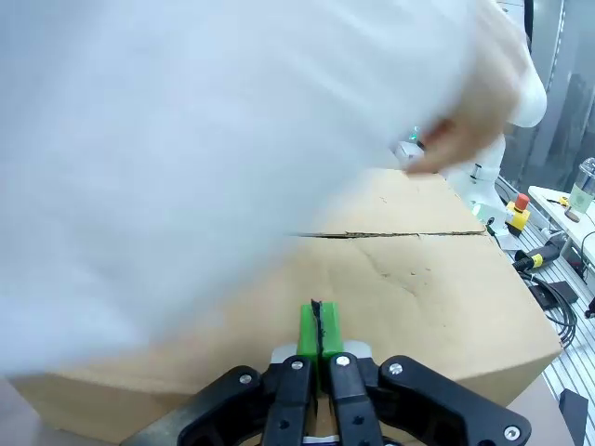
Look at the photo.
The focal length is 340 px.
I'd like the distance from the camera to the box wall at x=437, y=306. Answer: 0.192 m.
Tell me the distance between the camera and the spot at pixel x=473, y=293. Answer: 0.203 m.
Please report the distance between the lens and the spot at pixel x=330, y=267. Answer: 0.216 m.
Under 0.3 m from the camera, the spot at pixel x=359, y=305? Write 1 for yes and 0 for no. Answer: 1
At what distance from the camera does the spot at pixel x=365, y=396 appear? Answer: 0.086 m.
